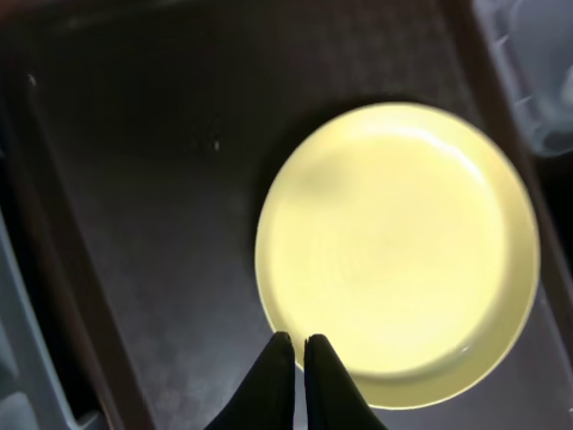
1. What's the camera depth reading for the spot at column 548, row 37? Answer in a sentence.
Measured from the camera, the spot at column 548, row 37 is 0.281 m away.
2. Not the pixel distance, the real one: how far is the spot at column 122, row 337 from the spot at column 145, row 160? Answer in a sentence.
The distance of the spot at column 122, row 337 from the spot at column 145, row 160 is about 0.103 m.
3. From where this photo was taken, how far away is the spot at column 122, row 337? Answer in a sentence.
The spot at column 122, row 337 lies at roughly 0.224 m from the camera.
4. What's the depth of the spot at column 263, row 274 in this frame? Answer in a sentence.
The distance from the camera to the spot at column 263, row 274 is 0.233 m.
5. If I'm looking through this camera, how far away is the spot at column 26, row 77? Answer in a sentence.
The z-distance from the camera to the spot at column 26, row 77 is 0.222 m.
